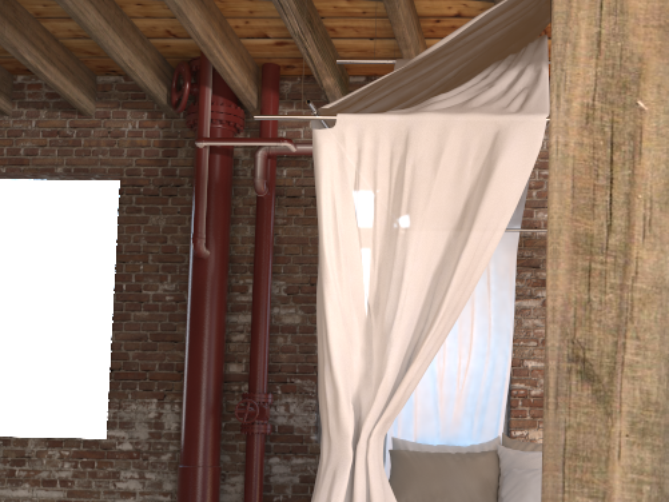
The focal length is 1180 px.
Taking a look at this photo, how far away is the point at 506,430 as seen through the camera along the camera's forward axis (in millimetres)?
7662

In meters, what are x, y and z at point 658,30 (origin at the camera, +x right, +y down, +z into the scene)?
(0.71, -0.49, 2.57)

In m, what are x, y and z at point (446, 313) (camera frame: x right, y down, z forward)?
(0.41, 0.22, 4.27)

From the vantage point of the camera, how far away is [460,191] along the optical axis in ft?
14.3

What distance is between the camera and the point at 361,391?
4347 millimetres

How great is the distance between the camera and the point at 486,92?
4571 millimetres

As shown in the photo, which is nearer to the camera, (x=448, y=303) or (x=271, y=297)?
(x=448, y=303)

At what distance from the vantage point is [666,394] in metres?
2.44

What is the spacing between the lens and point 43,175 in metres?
8.59

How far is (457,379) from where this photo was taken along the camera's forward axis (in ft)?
21.1

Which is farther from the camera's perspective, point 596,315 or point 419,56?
point 419,56

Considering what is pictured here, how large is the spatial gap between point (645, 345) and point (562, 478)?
1.11ft

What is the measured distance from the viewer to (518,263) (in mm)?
7763

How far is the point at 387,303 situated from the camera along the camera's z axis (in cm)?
431

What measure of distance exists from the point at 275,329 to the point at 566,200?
557cm

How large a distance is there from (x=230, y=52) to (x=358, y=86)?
1.05m

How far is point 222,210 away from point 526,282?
205 centimetres

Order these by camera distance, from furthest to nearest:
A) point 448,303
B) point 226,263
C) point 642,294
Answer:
point 226,263 → point 448,303 → point 642,294

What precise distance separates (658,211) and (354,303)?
6.57 ft

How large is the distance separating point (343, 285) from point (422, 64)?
93cm

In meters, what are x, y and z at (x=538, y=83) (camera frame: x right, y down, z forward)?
(0.79, -0.65, 4.57)

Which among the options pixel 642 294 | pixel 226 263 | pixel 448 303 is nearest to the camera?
pixel 642 294

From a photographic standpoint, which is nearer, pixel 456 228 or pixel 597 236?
pixel 597 236
